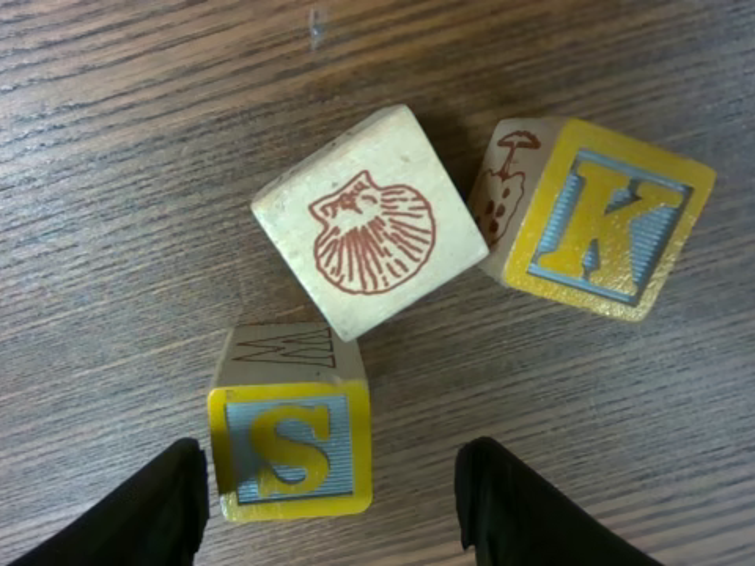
Tell me: right or left, which way does the yellow letter block near 585,198 have to move to be centred across the width of the photo?
A. left
B. right
Answer: A. left
Toward which side of the frame must the yellow letter block near 585,198 be moved to get to the shell drawing near 376,219? Select left or right.
A. right
B. left
Answer: B. left
Would going 3 cm forward take the gripper's fingertips beyond the yellow letter block near 585,198?
A. Yes
B. No
Answer: A. Yes
